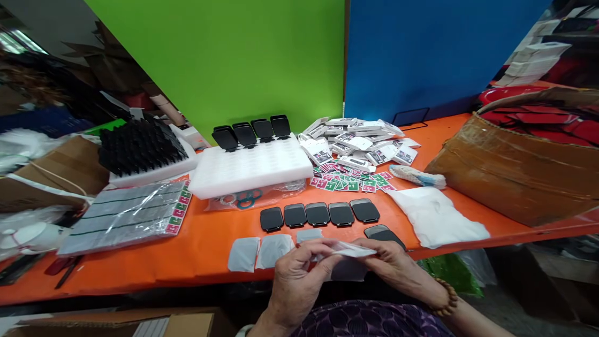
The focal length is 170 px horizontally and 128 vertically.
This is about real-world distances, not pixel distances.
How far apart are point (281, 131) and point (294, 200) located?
0.331 m

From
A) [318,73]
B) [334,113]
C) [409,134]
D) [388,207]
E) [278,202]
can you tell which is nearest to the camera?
[388,207]

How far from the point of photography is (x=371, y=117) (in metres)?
0.695

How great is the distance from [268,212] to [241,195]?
13.6cm

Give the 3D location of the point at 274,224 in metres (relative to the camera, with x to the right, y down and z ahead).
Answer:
(-0.065, 0.194, 0.439)

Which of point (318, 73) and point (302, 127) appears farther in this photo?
point (302, 127)

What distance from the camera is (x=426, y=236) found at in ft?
1.102

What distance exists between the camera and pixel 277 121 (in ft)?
1.980

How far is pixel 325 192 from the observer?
50.1 centimetres

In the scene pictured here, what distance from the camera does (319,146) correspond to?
57.5 centimetres

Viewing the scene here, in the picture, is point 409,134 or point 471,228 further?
point 409,134

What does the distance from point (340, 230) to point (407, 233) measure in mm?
150

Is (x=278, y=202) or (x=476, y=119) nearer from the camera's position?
(x=476, y=119)

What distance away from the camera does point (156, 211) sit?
497 millimetres

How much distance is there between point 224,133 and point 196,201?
307mm

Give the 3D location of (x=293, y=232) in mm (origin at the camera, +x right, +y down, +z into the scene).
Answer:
(-14, 211, 410)

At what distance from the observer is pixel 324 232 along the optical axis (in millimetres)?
400

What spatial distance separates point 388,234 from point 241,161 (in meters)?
0.483

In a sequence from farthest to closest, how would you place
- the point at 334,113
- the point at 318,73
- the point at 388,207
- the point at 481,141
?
the point at 334,113
the point at 318,73
the point at 388,207
the point at 481,141

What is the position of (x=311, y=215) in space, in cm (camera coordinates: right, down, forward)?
(3.1, 16.5, 44.3)

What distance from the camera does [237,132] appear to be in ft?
1.920

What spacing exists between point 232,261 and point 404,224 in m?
0.410

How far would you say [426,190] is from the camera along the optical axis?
0.441m
